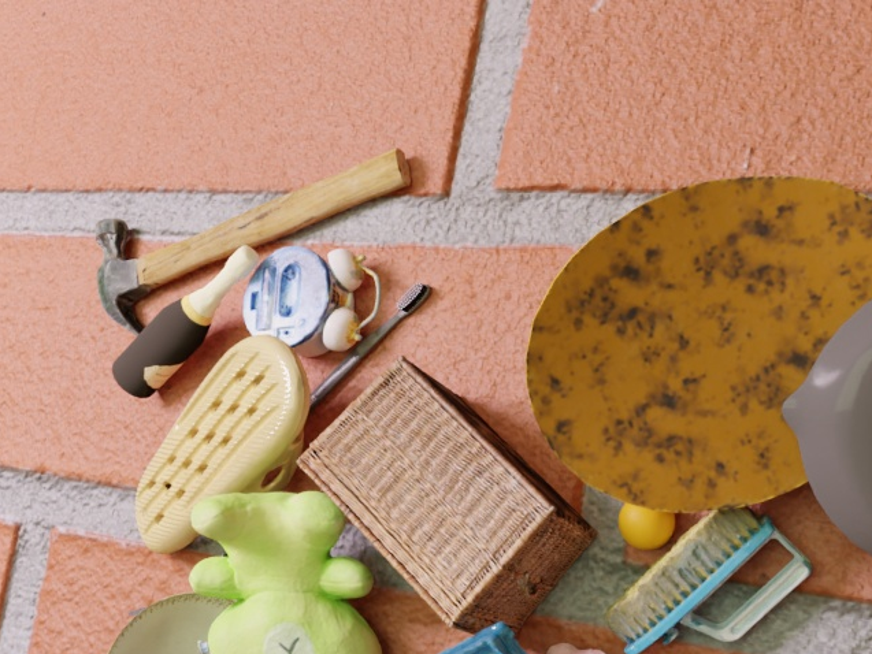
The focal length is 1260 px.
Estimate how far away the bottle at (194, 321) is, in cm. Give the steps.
Opposite edges: (252, 247), (124, 390)
Real span ≈ 16.8 cm
Span in the image = √((252 - 124)² + (390 - 247)²) = 192 px
Depth = focal length · real span / span in the image = 1260 · 16.8 / 192 = 110.2 cm
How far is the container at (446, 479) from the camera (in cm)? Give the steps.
Opposite edges: (350, 405), (543, 600)
Real span ≈ 20.4 cm
Span in the image = √((543 - 350)² + (600 - 405)²) = 274 px
Depth = focal length · real span / span in the image = 1260 · 20.4 / 274 = 93.8 cm
